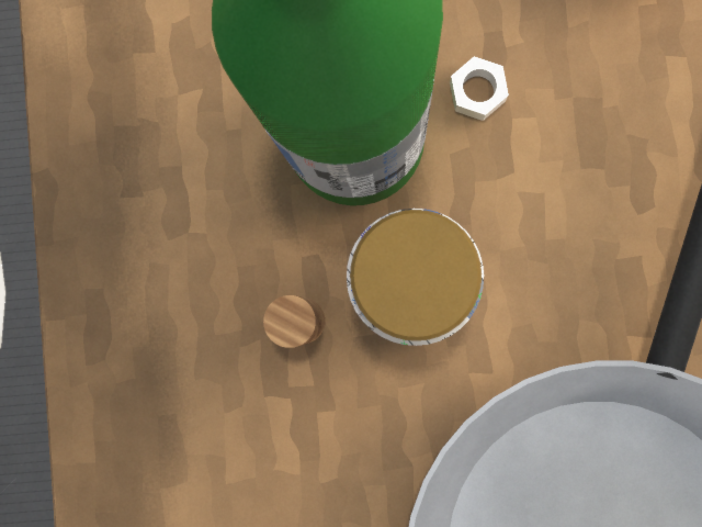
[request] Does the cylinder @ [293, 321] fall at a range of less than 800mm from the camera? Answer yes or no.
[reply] yes
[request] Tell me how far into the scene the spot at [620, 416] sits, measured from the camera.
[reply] The depth is 550mm.
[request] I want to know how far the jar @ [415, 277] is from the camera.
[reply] About 429mm.
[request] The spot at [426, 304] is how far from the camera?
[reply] I'd say 428mm.
